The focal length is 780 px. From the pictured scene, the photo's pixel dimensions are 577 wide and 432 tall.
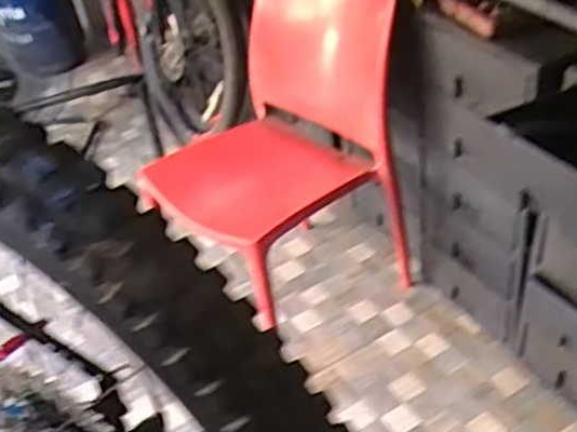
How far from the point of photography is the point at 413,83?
173.5 cm

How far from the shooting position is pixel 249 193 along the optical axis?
186.4cm

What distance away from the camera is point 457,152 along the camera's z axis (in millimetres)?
1745

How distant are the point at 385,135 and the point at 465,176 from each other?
0.219m

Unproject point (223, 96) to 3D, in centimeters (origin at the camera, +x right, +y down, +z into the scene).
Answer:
(-21.9, -40.3, 267.8)

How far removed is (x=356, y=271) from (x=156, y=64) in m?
1.046

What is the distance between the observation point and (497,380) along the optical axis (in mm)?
1790

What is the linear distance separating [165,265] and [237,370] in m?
0.065

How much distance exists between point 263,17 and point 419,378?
37.91 inches

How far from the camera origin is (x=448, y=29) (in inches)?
62.97

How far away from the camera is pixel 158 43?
2.467 metres

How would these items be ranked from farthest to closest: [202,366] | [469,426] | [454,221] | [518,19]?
[454,221]
[469,426]
[518,19]
[202,366]

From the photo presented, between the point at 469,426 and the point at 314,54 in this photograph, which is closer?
the point at 469,426

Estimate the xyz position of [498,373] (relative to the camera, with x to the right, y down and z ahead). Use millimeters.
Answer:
(499, 373, 1803)

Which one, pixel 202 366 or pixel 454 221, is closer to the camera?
pixel 202 366

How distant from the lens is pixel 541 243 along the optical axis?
62.30 inches

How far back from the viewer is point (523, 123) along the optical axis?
52.92 inches

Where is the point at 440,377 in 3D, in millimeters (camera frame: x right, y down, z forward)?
(369, 392, 1851)

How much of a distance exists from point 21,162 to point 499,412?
4.997ft

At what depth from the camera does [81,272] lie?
0.391 m

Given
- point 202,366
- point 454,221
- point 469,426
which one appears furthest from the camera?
point 454,221

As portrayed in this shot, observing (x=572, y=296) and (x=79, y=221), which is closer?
(x=79, y=221)
